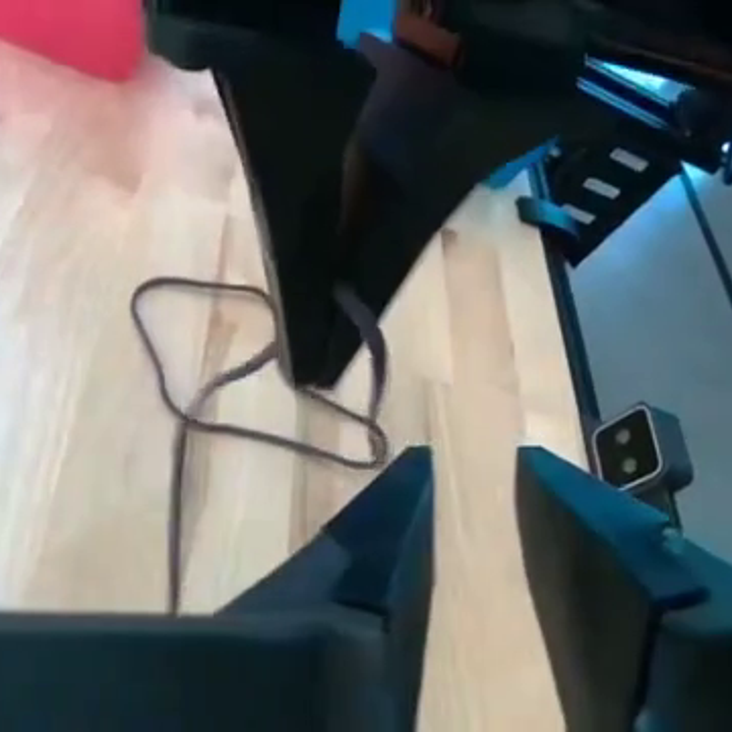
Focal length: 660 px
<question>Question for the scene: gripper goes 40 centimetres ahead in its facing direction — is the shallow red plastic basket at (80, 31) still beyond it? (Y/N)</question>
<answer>N</answer>
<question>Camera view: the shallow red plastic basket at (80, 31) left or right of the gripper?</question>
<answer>left</answer>
